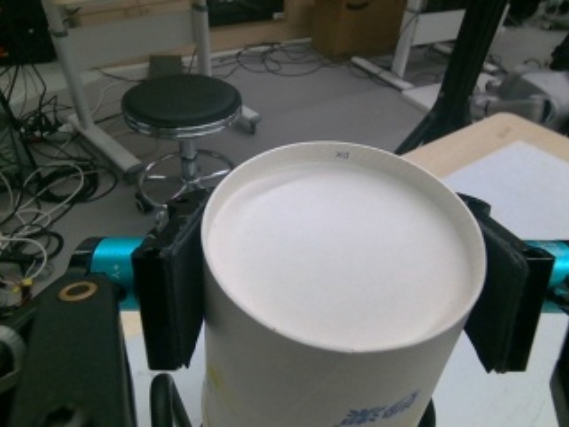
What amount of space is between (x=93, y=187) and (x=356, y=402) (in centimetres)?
151.7

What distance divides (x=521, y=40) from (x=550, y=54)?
1.034 feet

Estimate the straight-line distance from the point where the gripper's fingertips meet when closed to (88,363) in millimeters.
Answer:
73

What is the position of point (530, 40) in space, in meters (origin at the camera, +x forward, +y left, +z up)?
(2.990, -1.943, 1.369)

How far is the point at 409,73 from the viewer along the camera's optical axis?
231.2cm

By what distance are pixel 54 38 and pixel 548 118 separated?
1.955m

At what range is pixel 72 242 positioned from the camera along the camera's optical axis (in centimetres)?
122.1

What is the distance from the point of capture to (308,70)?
2.273 m

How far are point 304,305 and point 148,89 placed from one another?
1.118 m

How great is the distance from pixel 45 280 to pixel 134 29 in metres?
1.019

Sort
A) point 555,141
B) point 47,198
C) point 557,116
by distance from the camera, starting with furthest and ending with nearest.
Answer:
1. point 557,116
2. point 47,198
3. point 555,141

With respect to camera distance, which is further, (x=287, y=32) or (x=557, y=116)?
(x=287, y=32)

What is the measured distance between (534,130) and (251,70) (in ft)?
6.153

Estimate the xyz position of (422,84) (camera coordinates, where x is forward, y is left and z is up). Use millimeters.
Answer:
(2197, -791, 741)

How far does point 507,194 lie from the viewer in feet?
1.410

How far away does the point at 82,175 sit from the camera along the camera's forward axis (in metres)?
1.413

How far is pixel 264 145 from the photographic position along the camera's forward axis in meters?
1.652

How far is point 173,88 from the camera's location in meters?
1.078

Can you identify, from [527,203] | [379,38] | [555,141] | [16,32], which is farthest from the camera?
[379,38]

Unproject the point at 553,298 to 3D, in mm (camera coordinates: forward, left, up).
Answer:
(78, -55, -17)

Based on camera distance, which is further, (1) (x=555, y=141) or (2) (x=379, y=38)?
(2) (x=379, y=38)

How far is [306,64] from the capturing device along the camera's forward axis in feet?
7.653

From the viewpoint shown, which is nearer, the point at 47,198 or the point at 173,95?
the point at 173,95

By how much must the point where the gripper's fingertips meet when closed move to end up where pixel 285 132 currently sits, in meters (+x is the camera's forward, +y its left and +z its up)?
(1.622, 0.007, 0.371)

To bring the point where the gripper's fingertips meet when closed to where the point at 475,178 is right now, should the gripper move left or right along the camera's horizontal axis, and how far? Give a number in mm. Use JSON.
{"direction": "right", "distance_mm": 214}

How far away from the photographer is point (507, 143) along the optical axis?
55.2 cm

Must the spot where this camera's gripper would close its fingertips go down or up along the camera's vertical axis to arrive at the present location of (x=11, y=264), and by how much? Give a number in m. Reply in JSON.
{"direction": "down", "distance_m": 0.143}
